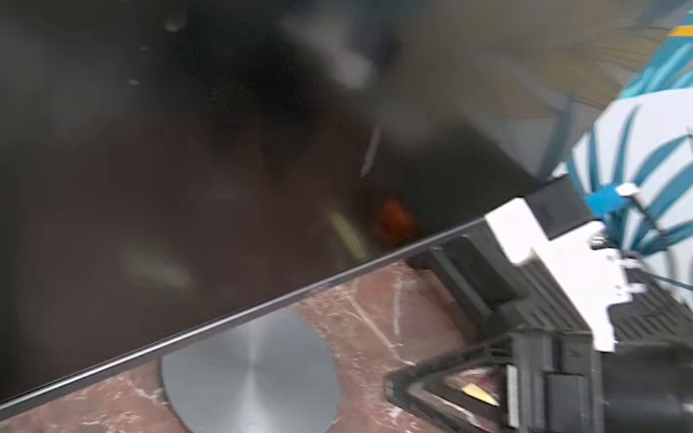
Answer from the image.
Seen from the camera, the point at (424, 323) lies at a depth of 701 millimeters.
The 3D distance between the point at (2, 85) and the point at (186, 163) comes to 91 millimeters.
The point at (605, 136) appears at a camera distance of 870 millimeters.
From where the picture was taken, the point at (285, 195) is about 301 millimeters away.
As the crow flies, the point at (548, 204) to the point at (285, 195) is 149 millimeters.
Depth-wise, of the point at (186, 163) and the point at (548, 204), the nearer is the point at (186, 163).
The point at (605, 136) and the point at (424, 323) sit about 387 millimeters from each other.
